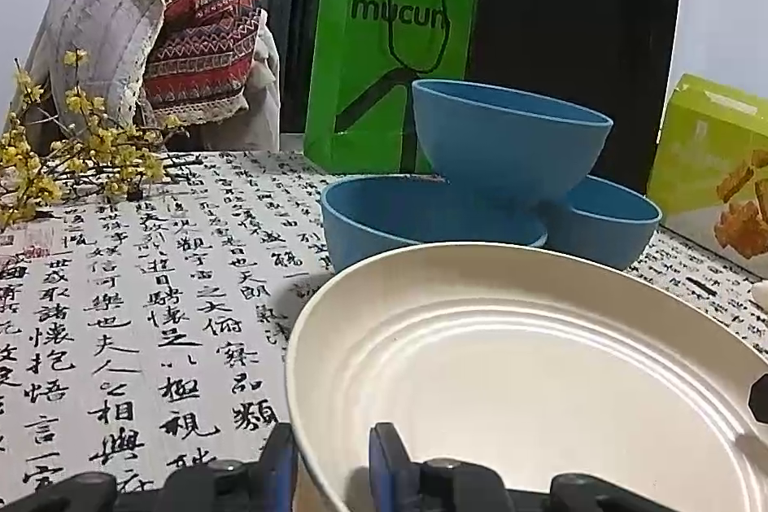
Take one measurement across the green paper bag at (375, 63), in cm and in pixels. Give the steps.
Real size ≈ 19.0 cm
Endpoints: (314, 56), (463, 74)
Size in pixels = √((463 − 314)² + (74 − 56)²) = 150 px
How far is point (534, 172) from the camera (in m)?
0.388
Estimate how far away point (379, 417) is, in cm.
19.2
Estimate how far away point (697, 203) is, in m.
0.660
